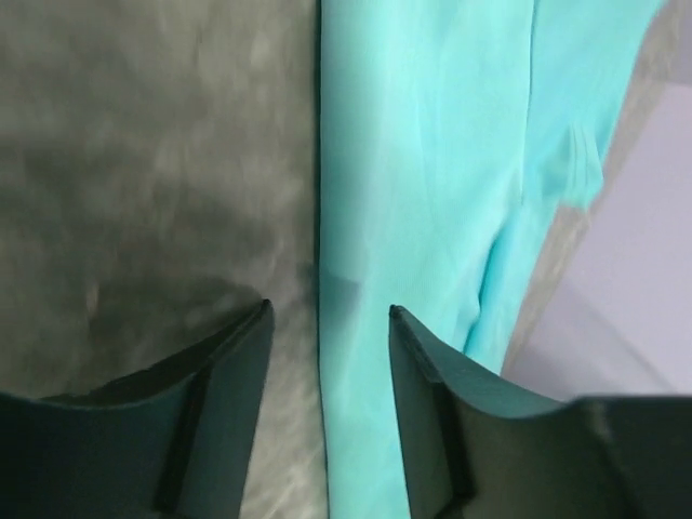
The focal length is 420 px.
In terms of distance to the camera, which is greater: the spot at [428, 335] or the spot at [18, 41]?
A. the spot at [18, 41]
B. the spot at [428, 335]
B
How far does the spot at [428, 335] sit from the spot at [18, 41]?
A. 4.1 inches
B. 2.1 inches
A
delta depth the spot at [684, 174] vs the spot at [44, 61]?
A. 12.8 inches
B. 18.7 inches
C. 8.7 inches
B
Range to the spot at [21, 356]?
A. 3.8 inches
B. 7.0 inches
A
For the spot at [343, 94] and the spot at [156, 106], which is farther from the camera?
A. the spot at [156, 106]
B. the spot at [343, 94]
B
